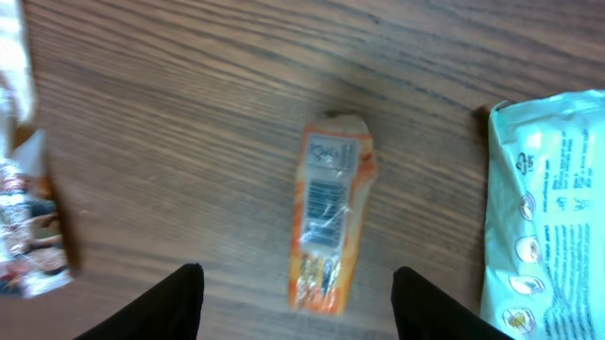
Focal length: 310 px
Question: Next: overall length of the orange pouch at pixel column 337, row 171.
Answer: about 0.091 m

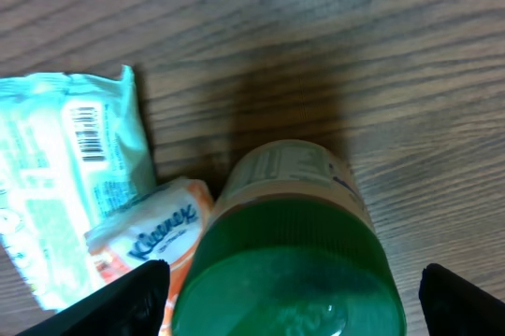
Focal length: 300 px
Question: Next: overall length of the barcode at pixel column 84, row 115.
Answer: about 0.023 m

